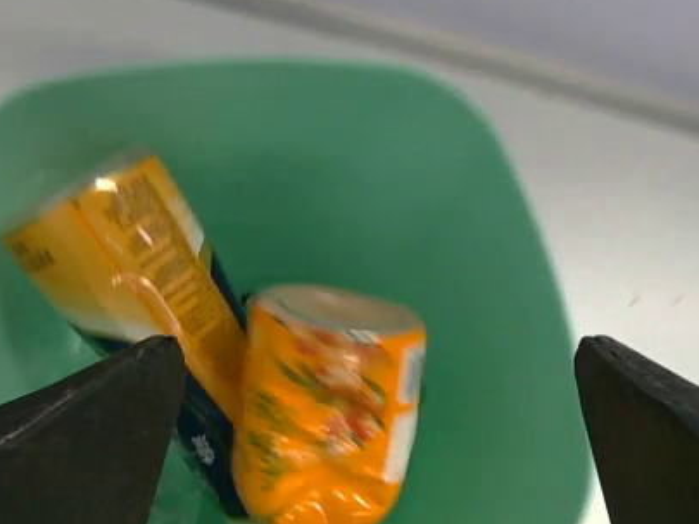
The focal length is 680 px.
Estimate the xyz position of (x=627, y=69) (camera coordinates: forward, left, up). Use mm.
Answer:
(634, -268, 186)

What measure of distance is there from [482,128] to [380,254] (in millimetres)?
123

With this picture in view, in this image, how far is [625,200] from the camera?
1.989ft

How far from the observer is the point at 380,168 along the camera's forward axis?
325 millimetres

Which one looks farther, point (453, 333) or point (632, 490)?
point (453, 333)

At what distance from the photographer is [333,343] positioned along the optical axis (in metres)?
0.222

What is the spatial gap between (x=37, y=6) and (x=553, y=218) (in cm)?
45.0

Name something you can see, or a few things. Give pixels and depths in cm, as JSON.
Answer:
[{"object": "bin", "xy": [520, 283], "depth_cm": 27.8}]

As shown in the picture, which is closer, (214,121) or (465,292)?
(214,121)

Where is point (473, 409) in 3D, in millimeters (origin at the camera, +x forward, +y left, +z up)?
(319, -60, -71)

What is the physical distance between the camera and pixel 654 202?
2.013ft

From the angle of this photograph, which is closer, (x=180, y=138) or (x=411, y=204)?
(x=180, y=138)

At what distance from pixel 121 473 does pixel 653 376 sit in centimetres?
9.4

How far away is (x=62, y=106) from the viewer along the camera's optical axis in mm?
255

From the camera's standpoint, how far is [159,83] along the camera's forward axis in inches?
10.44

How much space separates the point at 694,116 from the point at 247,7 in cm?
45.0

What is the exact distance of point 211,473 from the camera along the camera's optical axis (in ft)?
0.861

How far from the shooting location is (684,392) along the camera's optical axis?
0.335 ft
